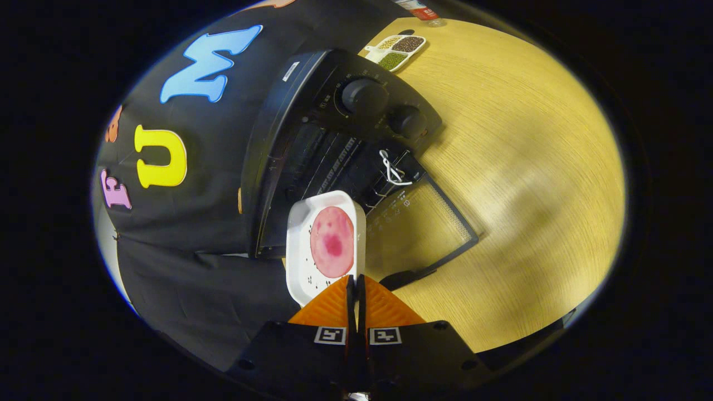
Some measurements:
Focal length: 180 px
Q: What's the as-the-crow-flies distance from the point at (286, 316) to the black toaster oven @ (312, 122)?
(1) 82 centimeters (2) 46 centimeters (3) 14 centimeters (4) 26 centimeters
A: 1
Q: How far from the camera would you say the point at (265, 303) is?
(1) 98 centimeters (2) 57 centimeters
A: 2
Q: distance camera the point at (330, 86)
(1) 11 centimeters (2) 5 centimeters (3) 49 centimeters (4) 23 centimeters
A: 1
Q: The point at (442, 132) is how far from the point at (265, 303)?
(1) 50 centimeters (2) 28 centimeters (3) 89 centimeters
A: 3
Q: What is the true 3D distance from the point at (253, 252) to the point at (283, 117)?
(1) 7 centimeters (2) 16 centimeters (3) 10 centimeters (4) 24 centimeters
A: 4
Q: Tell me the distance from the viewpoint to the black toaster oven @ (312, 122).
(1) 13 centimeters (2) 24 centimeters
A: 1
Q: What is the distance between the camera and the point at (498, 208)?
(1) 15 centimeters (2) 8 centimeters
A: 1
